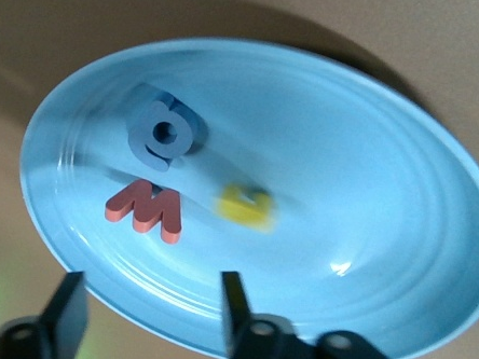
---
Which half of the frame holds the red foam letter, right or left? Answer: Left
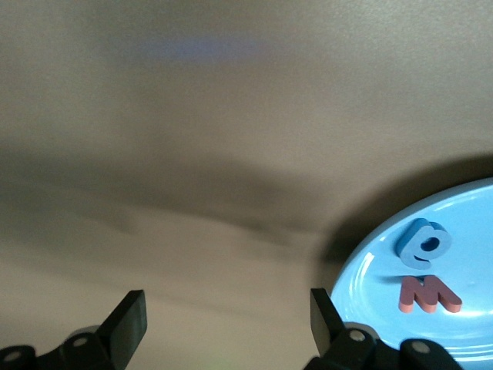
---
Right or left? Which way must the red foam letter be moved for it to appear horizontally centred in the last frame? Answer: Left
